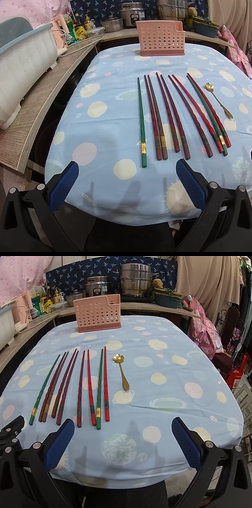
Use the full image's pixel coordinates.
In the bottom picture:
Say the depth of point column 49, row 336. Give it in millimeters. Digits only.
455
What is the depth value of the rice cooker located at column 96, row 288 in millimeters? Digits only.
771
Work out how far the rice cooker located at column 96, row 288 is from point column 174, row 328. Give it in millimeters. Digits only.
778
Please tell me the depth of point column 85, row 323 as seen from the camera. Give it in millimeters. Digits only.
432
